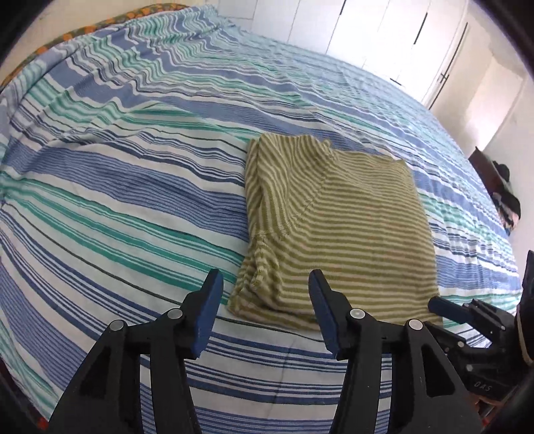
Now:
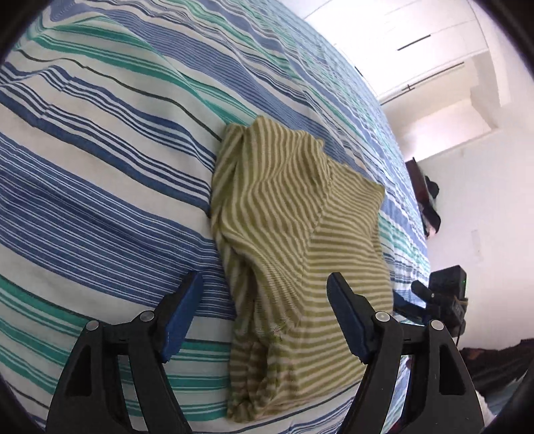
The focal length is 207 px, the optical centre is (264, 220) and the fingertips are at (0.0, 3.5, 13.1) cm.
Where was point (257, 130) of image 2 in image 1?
[262, 140]
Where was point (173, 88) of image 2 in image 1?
[213, 133]
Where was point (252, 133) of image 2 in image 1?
[260, 142]
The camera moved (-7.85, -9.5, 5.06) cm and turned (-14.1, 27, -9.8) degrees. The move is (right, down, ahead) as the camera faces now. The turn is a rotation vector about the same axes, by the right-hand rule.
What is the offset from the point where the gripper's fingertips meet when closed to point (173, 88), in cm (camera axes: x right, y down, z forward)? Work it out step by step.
Same point in image 1: (213, 133)
Lens distortion: too large to triangulate
Estimated depth ≈ 11.5 cm
Right of the camera ≈ -6.6 cm
Down from the camera ≈ -9.5 cm
Offset = (right, down, depth) − fingertips = (-6.6, -9.5, 11.5) − (0.0, 3.5, 13.1) = (-6.6, -13.0, -1.6) cm
Is that point where the fingertips would close? no
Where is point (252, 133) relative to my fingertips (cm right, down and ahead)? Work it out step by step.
Same point in image 1: (260, 142)
Lens distortion: small
Corrected for the turn = (260, 142) rotated by (14.1, -27, 9.8) degrees = (168, 51)
Disparity in x = 168 − 252 = -84 px
Pixels from centre = 168 − 264 = -96 px
Depth = (focal length × move right − pixels from centre × move ahead) ÷ disparity = (207 × (-7.85) − (-96) × 5.06) ÷ (-84) = (-1624.95 − (-485.76)) ÷ (-84) = -1139.19 ÷ (-84) = 13.6 cm
Right of the camera ≈ -0.8 cm
Down from the camera ≈ -6.1 cm
Offset = (right, down, depth) − fingertips = (-0.8, -6.1, 13.6) − (0.0, 3.5, 13.1) = (-0.8, -9.6, 0.5) cm
Is that point where the fingertips would close? no
